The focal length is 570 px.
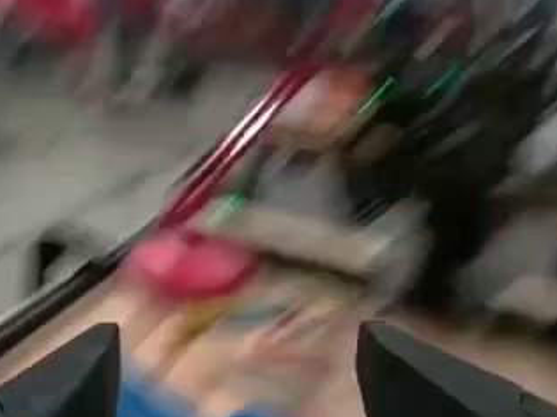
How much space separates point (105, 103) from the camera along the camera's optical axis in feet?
16.692

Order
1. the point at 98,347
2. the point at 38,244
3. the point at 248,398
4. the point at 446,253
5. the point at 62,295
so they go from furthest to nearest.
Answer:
the point at 446,253 > the point at 38,244 > the point at 62,295 > the point at 248,398 > the point at 98,347

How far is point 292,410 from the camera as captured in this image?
49.4cm

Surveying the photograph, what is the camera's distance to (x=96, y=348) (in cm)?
8.7

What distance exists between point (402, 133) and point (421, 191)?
0.058 metres

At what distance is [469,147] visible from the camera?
22.46 inches

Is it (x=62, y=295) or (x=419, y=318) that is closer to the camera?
(x=62, y=295)

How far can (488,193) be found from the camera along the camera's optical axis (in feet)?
2.113

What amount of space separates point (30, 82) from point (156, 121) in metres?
1.156

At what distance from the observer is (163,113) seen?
17.031ft

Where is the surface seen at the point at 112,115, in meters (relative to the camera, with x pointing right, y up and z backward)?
(-1.543, 0.861, -5.212)

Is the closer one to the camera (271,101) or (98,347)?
(98,347)

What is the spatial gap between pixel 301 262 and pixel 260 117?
0.201m

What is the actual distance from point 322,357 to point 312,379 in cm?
4.2

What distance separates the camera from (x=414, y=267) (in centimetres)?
72.9

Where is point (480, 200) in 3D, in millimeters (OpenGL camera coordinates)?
(211, 7, -652)

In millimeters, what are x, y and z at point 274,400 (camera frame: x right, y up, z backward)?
(-4, -170, -502)

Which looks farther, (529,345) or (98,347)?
(529,345)

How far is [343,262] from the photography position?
79.6 cm

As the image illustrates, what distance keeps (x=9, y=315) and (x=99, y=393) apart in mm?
499

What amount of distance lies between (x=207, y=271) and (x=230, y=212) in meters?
0.249

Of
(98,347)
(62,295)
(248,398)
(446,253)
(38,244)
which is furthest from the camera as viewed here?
(446,253)

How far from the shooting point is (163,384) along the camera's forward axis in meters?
0.491
